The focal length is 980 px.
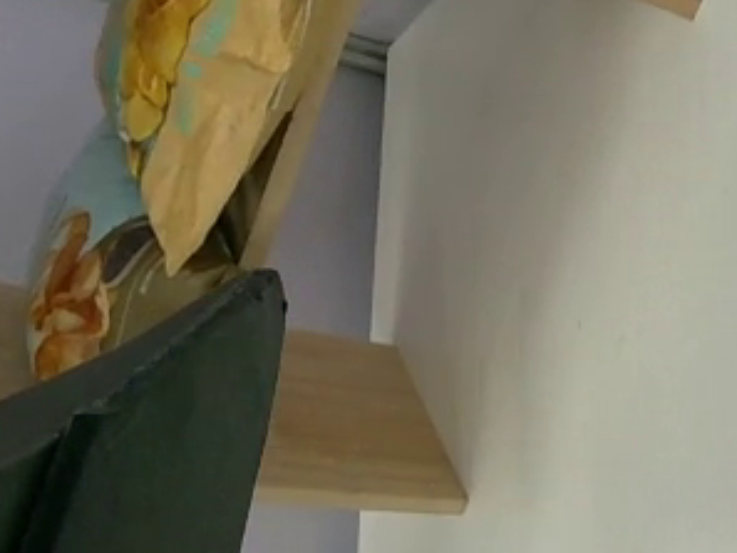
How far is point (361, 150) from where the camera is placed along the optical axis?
102.1cm

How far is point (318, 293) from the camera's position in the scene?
0.968 metres

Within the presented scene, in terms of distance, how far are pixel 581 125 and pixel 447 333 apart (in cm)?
21.6

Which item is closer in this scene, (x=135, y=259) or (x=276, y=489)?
(x=135, y=259)

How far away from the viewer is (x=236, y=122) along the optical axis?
19.24 inches

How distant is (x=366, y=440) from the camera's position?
0.737 meters

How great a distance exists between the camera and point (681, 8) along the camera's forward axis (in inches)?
21.82

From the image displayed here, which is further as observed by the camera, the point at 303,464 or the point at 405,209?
the point at 405,209

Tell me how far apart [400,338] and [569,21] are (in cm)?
32.1

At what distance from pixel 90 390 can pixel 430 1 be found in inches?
35.30

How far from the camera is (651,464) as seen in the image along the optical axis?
0.530 meters

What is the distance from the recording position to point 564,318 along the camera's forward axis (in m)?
0.634

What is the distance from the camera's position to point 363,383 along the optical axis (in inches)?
31.71

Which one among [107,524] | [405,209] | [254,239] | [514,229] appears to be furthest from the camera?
[405,209]

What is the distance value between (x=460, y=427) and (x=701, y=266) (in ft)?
0.909

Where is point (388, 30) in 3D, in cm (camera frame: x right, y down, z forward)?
(2.1, -25.7, 100.7)

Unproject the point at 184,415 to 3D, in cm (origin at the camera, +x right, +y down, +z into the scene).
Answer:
(-2.0, 1.5, 11.6)

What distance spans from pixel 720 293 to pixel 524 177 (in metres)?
0.244

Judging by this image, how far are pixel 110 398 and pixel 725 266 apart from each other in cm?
45.1

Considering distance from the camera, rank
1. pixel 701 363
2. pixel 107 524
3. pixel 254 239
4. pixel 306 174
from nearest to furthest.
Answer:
1. pixel 107 524
2. pixel 701 363
3. pixel 254 239
4. pixel 306 174

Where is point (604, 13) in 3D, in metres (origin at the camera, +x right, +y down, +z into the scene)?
(0.163, -0.182, 0.648)

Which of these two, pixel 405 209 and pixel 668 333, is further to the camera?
pixel 405 209

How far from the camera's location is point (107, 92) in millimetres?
582
